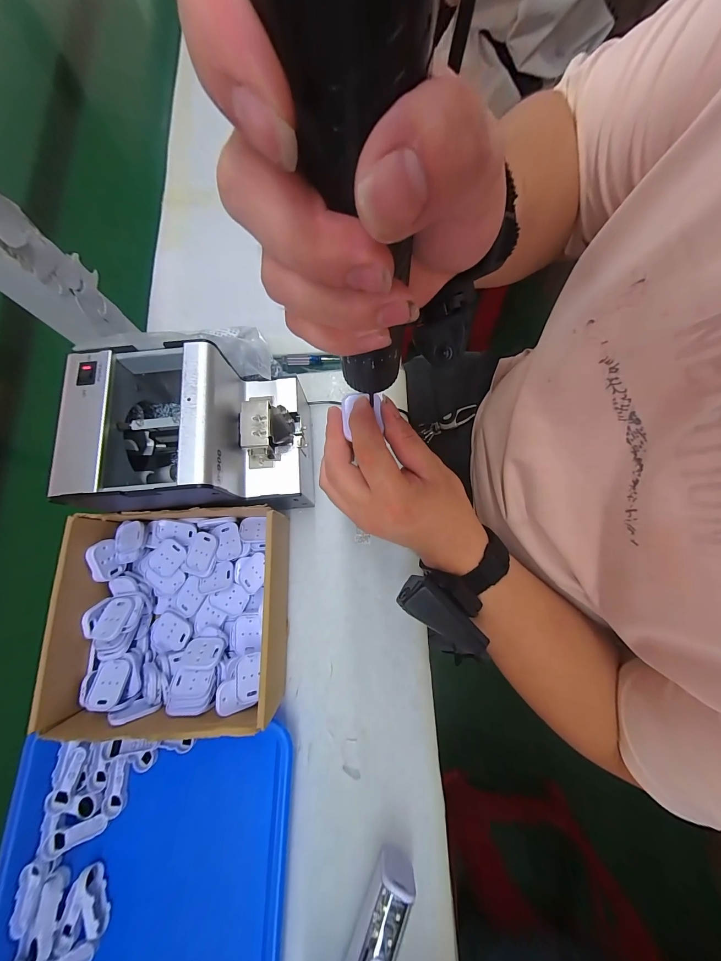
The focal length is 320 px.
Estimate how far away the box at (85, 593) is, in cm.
31.5
